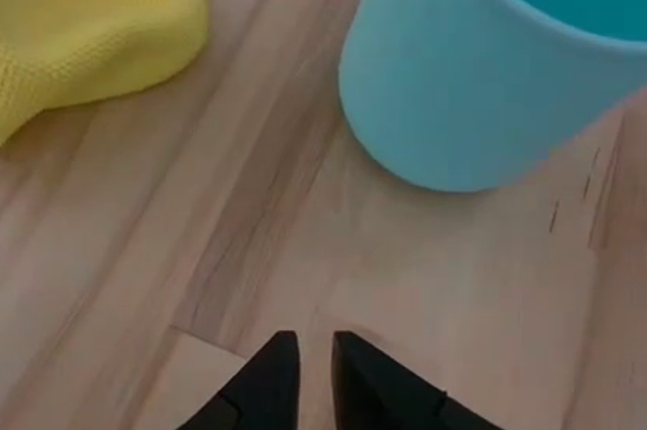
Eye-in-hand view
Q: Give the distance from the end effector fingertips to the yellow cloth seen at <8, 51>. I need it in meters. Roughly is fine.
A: 0.12
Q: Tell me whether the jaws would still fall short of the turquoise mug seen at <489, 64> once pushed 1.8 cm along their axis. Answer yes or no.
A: Yes
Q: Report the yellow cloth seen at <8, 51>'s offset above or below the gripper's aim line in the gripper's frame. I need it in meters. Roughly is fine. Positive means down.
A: -0.06
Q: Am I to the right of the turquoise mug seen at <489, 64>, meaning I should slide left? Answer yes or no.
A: No
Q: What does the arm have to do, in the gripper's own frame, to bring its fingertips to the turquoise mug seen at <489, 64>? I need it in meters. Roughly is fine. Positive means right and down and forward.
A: [0.04, -0.06, 0.03]
